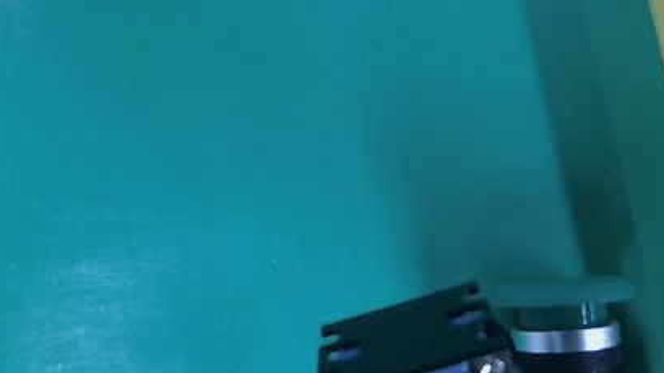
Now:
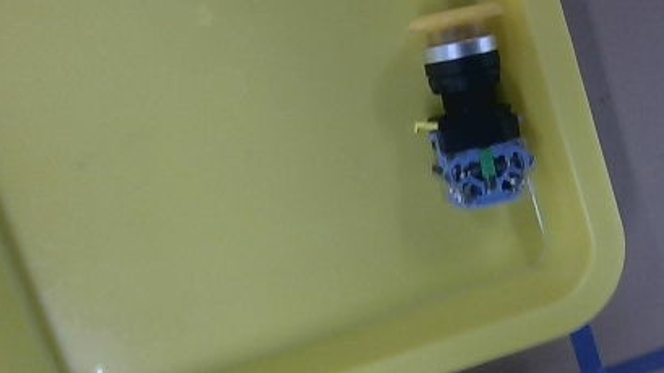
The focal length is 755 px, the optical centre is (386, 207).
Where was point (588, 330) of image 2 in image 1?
out of view
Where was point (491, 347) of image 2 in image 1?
out of view
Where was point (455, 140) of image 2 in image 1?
out of view
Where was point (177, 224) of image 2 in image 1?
out of view
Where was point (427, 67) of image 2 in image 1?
out of view
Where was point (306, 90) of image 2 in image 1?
out of view
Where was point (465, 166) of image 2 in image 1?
out of view
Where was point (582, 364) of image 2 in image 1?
out of view
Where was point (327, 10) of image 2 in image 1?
out of view
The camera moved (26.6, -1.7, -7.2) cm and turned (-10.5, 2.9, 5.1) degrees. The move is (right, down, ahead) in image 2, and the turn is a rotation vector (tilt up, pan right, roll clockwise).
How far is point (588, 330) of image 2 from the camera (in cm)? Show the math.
In image 1: out of view, so can't triangulate
Estimated depth ≈ 33.2 cm
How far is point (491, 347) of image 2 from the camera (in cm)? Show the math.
In image 1: out of view, so can't triangulate
Estimated depth ≈ 29.8 cm
